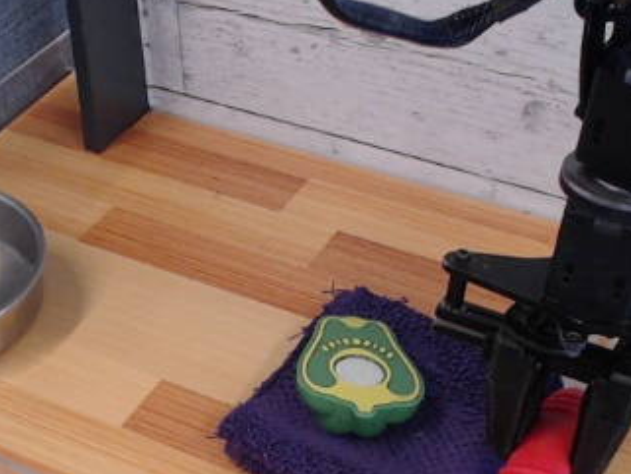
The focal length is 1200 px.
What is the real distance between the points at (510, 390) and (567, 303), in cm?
3.9
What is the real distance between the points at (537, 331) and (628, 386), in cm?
3.8
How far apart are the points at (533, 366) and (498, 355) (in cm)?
1.2
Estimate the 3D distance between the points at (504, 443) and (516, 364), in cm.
3.4
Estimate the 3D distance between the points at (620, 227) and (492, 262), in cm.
5.4
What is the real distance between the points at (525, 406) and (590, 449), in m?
0.027
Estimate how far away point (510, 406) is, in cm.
40.6
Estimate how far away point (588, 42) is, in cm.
34.2
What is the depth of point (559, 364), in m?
0.399
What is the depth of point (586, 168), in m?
0.356
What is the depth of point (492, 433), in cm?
41.7
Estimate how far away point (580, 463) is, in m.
0.405
